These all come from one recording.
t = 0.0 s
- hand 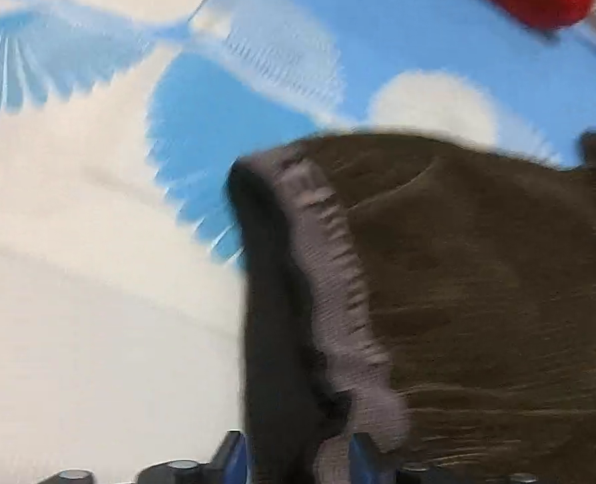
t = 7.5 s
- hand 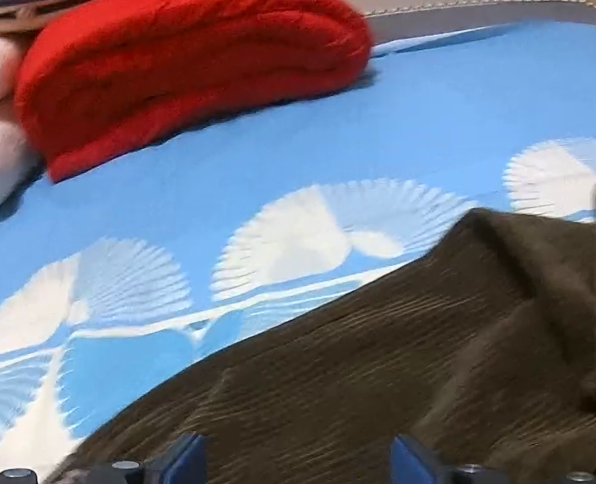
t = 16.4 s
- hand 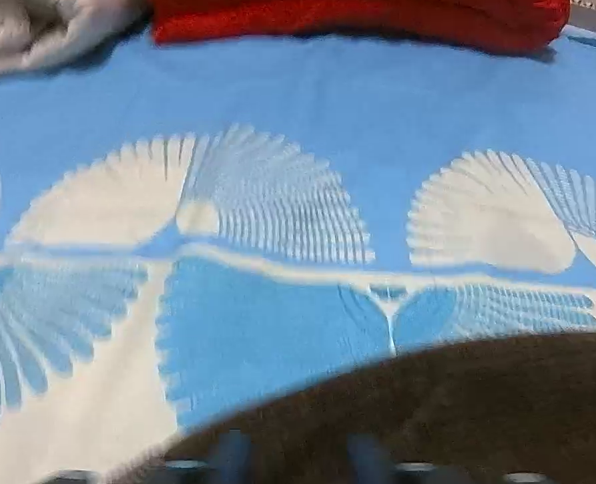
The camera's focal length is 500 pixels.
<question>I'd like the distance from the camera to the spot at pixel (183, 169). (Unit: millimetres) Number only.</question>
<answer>407</answer>
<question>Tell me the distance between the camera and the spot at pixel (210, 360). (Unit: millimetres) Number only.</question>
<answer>266</answer>
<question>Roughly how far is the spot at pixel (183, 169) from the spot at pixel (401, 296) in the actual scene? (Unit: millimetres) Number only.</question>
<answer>214</answer>
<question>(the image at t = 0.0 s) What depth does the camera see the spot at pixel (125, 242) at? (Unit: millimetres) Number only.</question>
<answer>262</answer>
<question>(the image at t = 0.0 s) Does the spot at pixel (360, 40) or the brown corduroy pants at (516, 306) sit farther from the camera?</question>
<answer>spot at pixel (360, 40)</answer>
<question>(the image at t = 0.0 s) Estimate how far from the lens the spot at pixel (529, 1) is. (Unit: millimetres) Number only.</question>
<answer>668</answer>
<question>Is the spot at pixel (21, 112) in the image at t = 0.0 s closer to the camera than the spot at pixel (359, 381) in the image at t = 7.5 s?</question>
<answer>yes</answer>
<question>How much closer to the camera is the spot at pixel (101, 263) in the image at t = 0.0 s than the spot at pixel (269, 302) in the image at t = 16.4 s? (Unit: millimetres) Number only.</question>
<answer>47</answer>
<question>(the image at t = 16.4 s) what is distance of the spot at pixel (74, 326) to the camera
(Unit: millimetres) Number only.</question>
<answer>283</answer>
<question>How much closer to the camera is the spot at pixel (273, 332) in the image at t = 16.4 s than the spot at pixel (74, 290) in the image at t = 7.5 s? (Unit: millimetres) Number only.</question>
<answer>242</answer>
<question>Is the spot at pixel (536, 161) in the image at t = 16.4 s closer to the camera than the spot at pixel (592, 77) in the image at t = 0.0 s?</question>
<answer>yes</answer>
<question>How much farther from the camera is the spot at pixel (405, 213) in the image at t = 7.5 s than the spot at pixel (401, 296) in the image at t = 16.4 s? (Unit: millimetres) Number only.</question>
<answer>212</answer>
